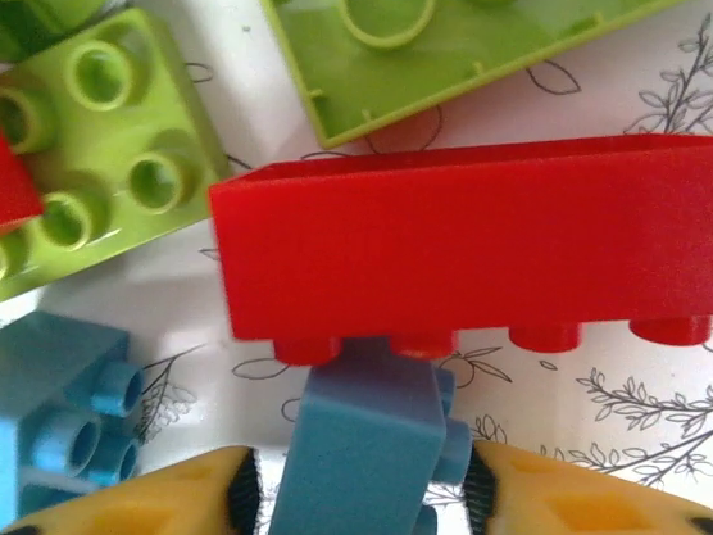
How far is it from pixel (294, 501) over to the small blue plastic brick located at (352, 468)? No need to be exact.

10 millimeters

Could you estimate how far the long red plastic brick located at (493, 237) is from the camera? No need to be exact.

55 millimeters

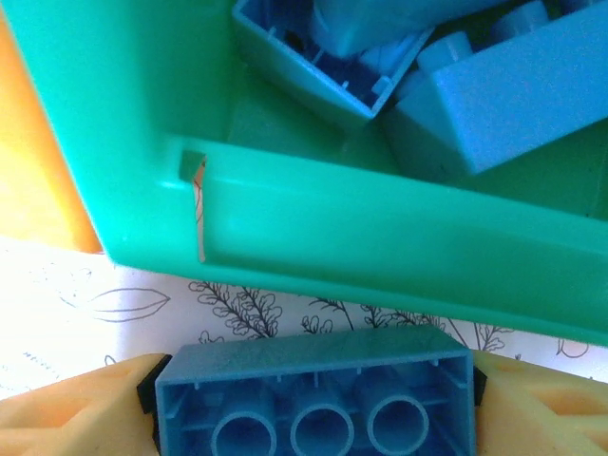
How far is it from the blue plastic brick located at (313, 365) over to the green bin located at (399, 238)? No need to be exact.

34 millimeters

Could you estimate how far the green bin located at (399, 238) is from the camera? No need to be exact.

56 millimeters

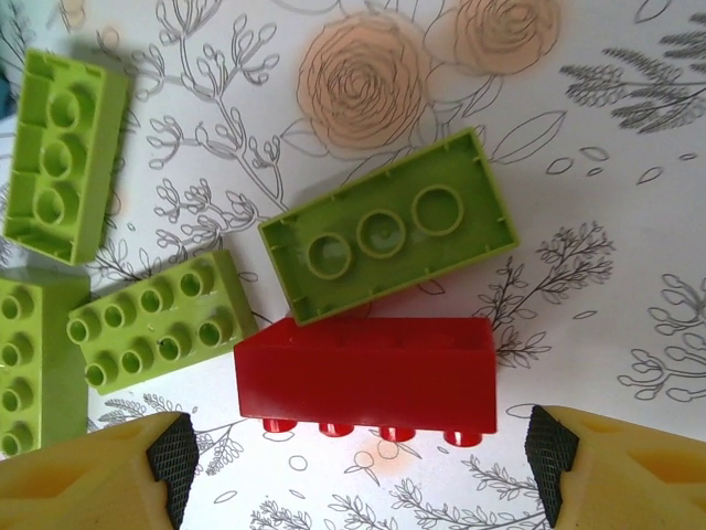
How far is it from pixel (569, 466) over to the red brick located at (371, 375)? No need to be exact.

43 millimeters

Could you estimate how far the lime brick located at (386, 225) is from the camera? No need to be exact.

117 millimeters

